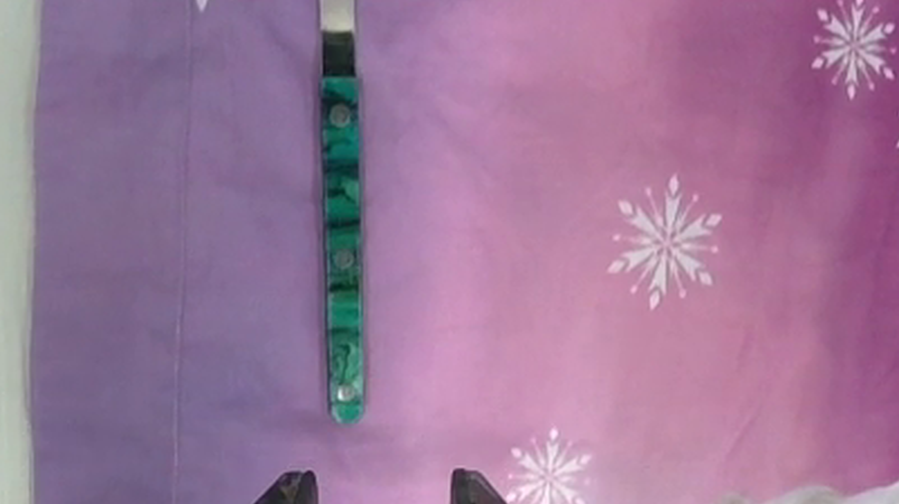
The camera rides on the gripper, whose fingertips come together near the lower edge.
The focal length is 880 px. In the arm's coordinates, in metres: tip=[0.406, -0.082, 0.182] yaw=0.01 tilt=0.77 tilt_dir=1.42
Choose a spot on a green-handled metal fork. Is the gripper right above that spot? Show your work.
Green-handled metal fork: at (346, 178)
Spot straight below the gripper: (316, 386)
Offset right in the picture ≈ 0.011 m
Offset up in the picture ≈ 0.070 m
Picture right, in the arm's axes = (cos(yaw), sin(yaw)) = (cos(0.01), sin(0.01)) = (1.000, 0.010)
Picture up, in the arm's axes = (-sin(yaw), cos(yaw)) = (-0.010, 1.000)
Move = offset right × picture right + offset up × picture up = 0.011 × (1.000, 0.010) + 0.070 × (-0.010, 1.000) = (0.010, 0.070) m
New position = tip + move = (0.406, -0.082) + (0.010, 0.070) = (0.416, -0.012) m
Length of the move = √(0.010² + 0.070²) = 0.071 m
Lined up (within 0.02 m)? 0.071 ≥ 0.02, so no
